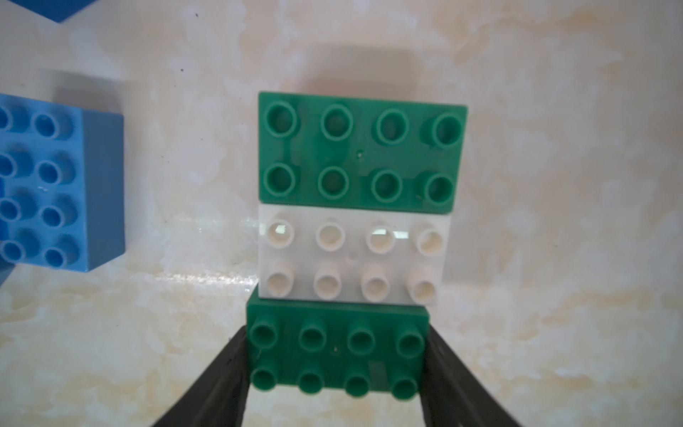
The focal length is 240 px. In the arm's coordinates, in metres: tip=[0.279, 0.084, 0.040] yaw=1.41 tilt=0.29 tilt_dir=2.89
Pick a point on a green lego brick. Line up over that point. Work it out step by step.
Green lego brick: pixel (336, 332)
Where the gripper would land: (335, 343)
Error right in the image: about 0.000 m
Error up in the image: about 0.012 m
Image right, in the arm's axes = (cos(yaw), sin(yaw)) = (cos(1.41), sin(1.41)) = (0.160, 0.987)
Image up, in the arm's axes = (-sin(yaw), cos(yaw)) = (-0.987, 0.160)
Move = error right * image right + error up * image up = 0.000 * (0.160, 0.987) + 0.012 * (-0.987, 0.160) = (-0.012, 0.002) m
New position = tip + move = (0.279, 0.084) + (-0.012, 0.002) = (0.267, 0.086) m
Distance to move = sqrt((-0.012)^2 + 0.002^2) = 0.012 m
Lined up already (within 0.02 m)? 0.012 < 0.02, so yes
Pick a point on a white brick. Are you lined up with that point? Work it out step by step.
White brick: pixel (350, 258)
Where the gripper would land: (335, 343)
Error right in the image: about 0.004 m
Error up in the image: about 0.037 m
Image right, in the arm's axes = (cos(yaw), sin(yaw)) = (cos(1.41), sin(1.41)) = (0.160, 0.987)
Image up, in the arm's axes = (-sin(yaw), cos(yaw)) = (-0.987, 0.160)
Move = error right * image right + error up * image up = 0.004 * (0.160, 0.987) + 0.037 * (-0.987, 0.160) = (-0.036, 0.010) m
New position = tip + move = (0.279, 0.084) + (-0.036, 0.010) = (0.243, 0.094) m
Distance to move = sqrt((-0.036)^2 + 0.010^2) = 0.037 m
Lined up (within 0.02 m)? 0.037 >= 0.02, so no
